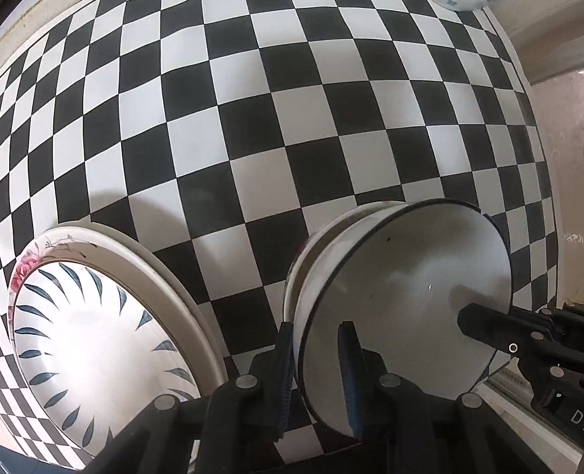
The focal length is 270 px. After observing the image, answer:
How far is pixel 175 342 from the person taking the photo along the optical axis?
13.7 centimetres

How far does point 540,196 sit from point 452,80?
0.567 ft

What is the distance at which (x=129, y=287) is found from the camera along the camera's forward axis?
0.443ft

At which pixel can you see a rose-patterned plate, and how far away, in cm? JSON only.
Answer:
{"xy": [172, 276], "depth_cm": 14.9}

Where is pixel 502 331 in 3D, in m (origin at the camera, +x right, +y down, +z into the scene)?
(0.107, 0.046, 0.100)

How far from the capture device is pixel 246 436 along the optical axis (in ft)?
0.19

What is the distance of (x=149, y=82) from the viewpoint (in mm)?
169

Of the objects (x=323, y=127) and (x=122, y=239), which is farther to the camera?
(x=323, y=127)

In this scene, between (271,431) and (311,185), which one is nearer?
(271,431)

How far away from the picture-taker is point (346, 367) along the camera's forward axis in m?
0.08

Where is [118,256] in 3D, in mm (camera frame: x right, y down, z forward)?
(-104, 9, 137)

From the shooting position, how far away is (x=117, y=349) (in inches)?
6.17

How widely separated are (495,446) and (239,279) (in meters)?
0.17

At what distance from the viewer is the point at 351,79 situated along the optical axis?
0.610 feet

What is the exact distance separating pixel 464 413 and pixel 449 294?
0.09 metres

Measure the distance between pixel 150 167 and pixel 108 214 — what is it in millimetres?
49

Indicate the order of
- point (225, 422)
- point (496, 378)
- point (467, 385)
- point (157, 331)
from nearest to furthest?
1. point (225, 422)
2. point (467, 385)
3. point (157, 331)
4. point (496, 378)

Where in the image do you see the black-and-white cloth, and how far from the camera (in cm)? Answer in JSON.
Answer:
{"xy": [313, 113], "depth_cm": 18.5}

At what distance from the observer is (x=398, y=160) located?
0.19 metres
